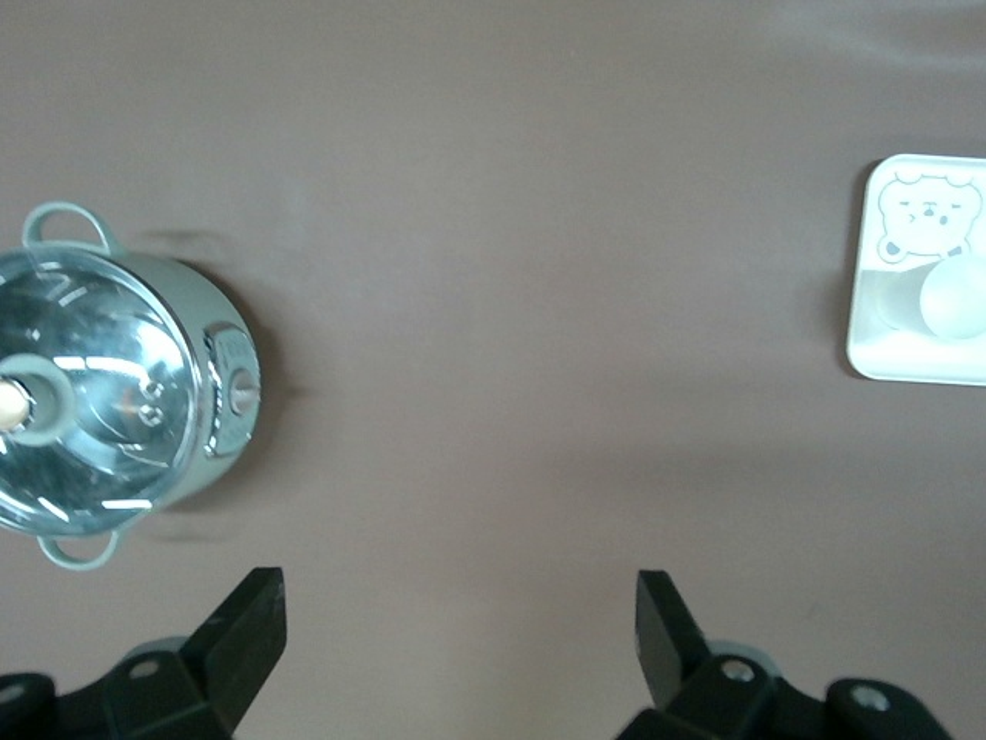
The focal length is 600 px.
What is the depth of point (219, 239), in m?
0.60
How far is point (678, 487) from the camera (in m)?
0.62
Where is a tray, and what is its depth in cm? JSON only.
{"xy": [911, 347], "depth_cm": 59.6}
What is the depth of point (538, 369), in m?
0.61
